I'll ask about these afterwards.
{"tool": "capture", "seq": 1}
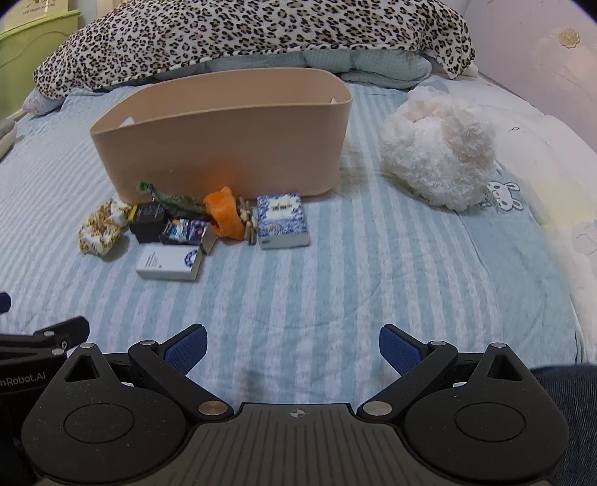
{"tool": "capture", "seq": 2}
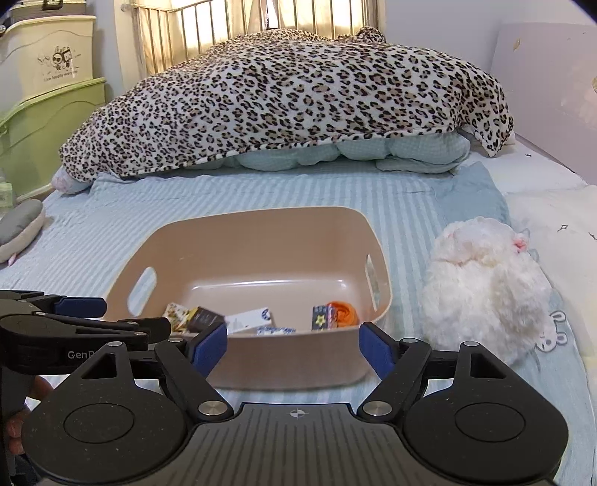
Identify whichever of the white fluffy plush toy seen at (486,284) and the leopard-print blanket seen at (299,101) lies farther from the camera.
The leopard-print blanket
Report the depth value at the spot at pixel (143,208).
65.5 centimetres
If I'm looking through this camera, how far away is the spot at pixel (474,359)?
7.7 centimetres
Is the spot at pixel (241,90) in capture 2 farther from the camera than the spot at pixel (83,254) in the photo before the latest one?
Yep
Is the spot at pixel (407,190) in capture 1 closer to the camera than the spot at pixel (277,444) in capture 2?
Nope
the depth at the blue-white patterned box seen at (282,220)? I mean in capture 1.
26.5 centimetres
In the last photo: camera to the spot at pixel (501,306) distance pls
22.7 centimetres
